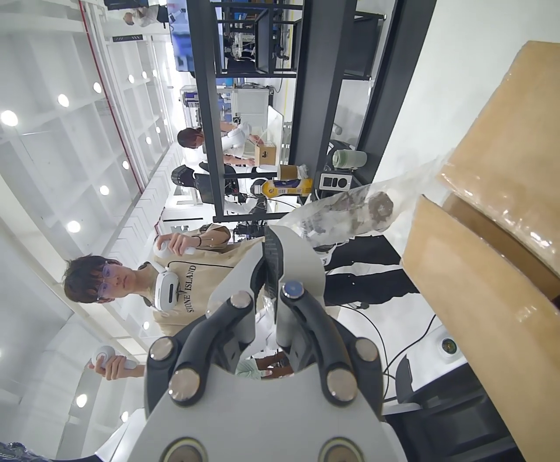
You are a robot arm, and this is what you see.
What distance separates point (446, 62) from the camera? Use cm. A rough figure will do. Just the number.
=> 34
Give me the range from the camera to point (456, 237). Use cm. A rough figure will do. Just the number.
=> 18
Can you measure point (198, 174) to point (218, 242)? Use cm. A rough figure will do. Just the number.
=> 80
